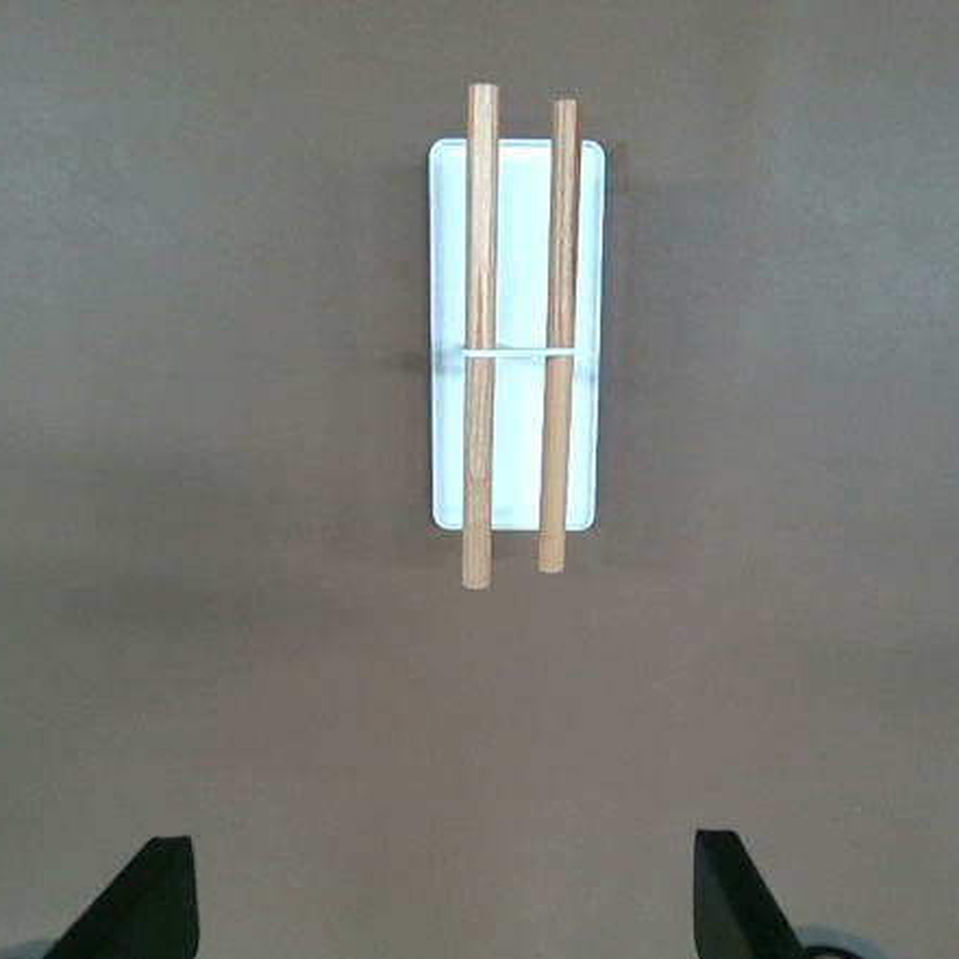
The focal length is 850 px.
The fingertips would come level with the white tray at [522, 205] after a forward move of 367 millimeters.
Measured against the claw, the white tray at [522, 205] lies right.
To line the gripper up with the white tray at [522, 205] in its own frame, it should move 22 millimeters right and 228 millimeters up.
